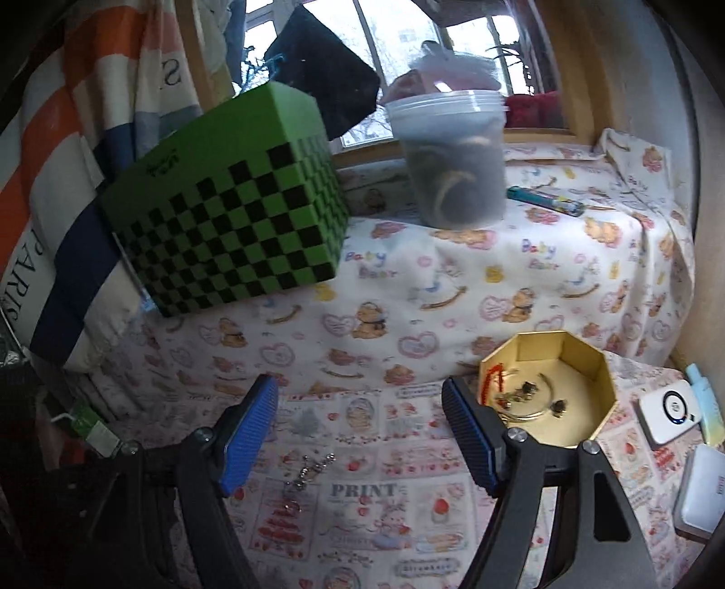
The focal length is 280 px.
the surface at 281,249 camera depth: 16.9 cm
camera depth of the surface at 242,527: 16.5 cm
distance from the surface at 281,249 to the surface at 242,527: 23.2 cm
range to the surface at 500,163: 17.0 cm
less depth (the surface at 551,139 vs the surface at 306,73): the surface at 551,139
